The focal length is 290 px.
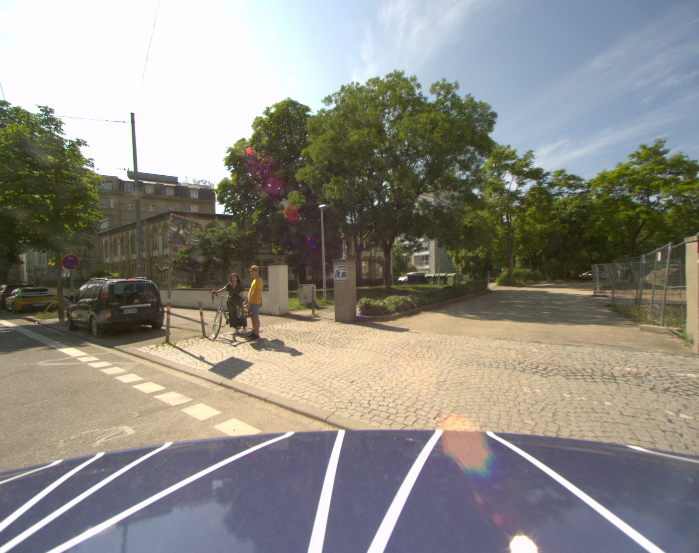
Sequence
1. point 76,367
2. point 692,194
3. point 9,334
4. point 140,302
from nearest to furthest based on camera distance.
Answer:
point 76,367
point 140,302
point 9,334
point 692,194

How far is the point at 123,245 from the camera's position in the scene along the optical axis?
1364 inches

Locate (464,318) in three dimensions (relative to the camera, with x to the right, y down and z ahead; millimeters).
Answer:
(3919, 1449, 9933)

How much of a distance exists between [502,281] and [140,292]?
3156cm

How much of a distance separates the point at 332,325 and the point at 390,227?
6.93 m

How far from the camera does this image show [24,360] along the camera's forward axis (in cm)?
612

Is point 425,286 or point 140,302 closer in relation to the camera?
point 140,302

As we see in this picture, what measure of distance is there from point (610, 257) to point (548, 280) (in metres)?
29.9

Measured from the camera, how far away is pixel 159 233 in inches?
1134

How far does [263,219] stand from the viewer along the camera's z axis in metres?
22.0

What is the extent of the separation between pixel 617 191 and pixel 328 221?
83.2ft

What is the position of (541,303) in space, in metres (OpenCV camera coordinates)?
(9.71, 1.38, 14.85)

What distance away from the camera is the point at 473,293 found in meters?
19.1

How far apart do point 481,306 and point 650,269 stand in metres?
5.86

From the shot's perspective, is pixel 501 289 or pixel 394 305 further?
pixel 501 289

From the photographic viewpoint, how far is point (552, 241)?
36.4m

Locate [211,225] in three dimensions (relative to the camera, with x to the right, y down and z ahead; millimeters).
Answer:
(-13785, -5013, 28566)

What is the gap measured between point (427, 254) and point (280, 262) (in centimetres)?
4222

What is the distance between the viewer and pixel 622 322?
28.5 ft

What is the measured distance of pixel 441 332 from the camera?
7798 mm

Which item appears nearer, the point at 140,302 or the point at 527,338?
the point at 527,338

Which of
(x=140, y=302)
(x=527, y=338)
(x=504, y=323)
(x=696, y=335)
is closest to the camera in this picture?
(x=696, y=335)

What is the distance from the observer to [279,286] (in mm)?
10460
